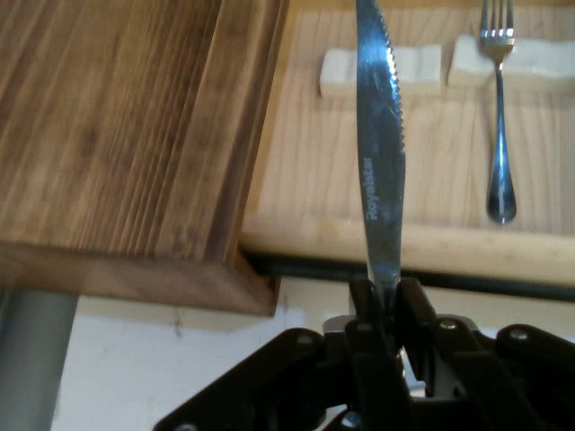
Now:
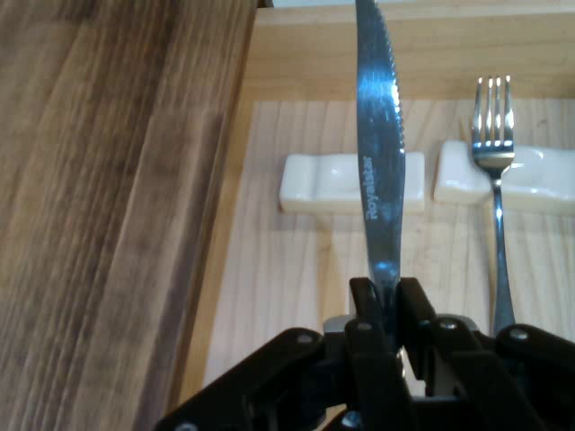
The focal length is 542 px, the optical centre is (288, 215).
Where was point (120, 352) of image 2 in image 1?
[206, 156]
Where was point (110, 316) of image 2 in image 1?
[197, 133]
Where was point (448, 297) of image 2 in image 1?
[456, 161]
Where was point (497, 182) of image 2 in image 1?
[500, 67]
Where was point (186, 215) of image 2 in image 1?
[254, 63]
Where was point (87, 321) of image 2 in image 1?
[179, 136]
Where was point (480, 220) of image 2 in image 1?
[485, 98]
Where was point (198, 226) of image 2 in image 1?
[264, 71]
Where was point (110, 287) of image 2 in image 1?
[195, 114]
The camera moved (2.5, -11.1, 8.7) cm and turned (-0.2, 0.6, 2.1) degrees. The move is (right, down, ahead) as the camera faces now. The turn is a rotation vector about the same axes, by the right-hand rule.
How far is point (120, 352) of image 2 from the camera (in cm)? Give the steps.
In image 1: (206, 156)
Lens distortion: small
Without the rotation = (206, 156) rotated by (0.2, -0.6, -2.1) degrees = (198, 157)
Disparity in y = 157 − 352 = -195 px
Pixels from centre = 157 − 215 = -58 px
Depth = (focal length × move down − pixels from centre × move ahead) ÷ disparity = (542 × (-11.1) − (-58) × 8.7) ÷ (-195) = (-6016.2 − (-504.6)) ÷ (-195) = -5511.6 ÷ (-195) = 28.3 cm
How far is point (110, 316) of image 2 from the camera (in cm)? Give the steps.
In image 1: (197, 133)
Lens distortion: small
Without the rotation = (197, 133) rotated by (0.2, -0.6, -2.1) degrees = (188, 134)
Disparity in y = 134 − 316 = -182 px
Pixels from centre = 134 − 215 = -81 px
Depth = (focal length × move down − pixels from centre × move ahead) ÷ disparity = (542 × (-11.1) − (-81) × 8.7) ÷ (-182) = (-6016.2 − (-704.7)) ÷ (-182) = -5311.5 ÷ (-182) = 29.2 cm
